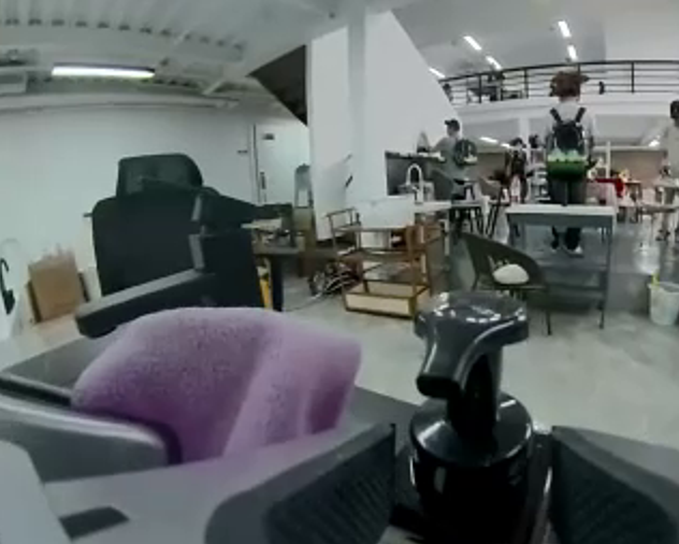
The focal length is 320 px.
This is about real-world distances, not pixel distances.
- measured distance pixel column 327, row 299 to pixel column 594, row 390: 223 cm
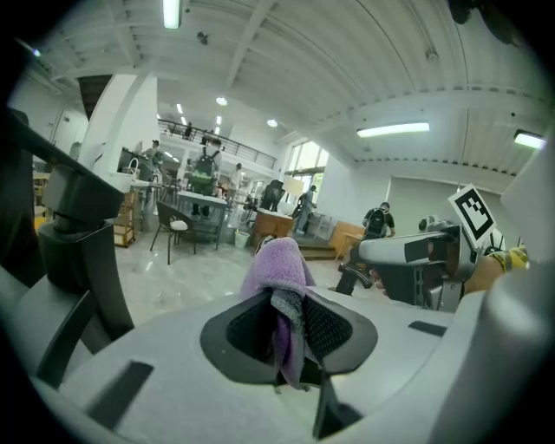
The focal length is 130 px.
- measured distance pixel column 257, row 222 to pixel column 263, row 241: 39 cm
